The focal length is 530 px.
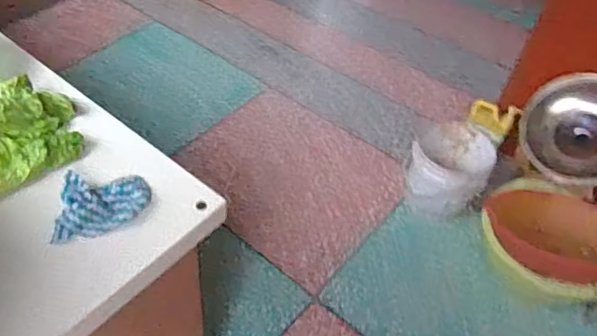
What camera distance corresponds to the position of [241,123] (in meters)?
2.22

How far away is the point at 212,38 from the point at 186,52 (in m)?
0.21

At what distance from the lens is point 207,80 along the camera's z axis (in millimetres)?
2362

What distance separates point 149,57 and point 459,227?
59.47 inches

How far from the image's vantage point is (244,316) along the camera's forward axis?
1612 millimetres

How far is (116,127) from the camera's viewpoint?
1.03 m

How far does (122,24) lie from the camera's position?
2.72m

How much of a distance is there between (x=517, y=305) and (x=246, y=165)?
103.2cm

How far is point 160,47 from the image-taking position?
8.062 ft

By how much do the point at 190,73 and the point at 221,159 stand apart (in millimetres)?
551

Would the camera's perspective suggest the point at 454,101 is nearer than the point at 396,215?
No

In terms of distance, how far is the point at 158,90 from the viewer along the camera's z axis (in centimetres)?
230.4

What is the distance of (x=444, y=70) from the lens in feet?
8.96

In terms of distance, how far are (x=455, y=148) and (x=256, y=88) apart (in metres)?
0.87

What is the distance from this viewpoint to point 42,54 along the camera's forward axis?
2614mm

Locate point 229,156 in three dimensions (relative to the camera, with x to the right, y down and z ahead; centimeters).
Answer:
(-27.6, -4.8, 207.8)

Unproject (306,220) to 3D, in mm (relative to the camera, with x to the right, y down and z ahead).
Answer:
(23, 182, 1898)

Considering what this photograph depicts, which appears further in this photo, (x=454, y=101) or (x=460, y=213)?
(x=454, y=101)

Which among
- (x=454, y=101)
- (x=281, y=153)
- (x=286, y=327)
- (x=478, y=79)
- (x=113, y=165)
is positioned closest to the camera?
(x=113, y=165)

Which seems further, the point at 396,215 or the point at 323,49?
the point at 323,49

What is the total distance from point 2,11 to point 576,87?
2.49 metres

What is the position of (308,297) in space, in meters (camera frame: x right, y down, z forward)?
(0.025, 0.405, 1.702)

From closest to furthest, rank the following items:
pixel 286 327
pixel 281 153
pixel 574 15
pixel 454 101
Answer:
pixel 286 327 → pixel 574 15 → pixel 281 153 → pixel 454 101
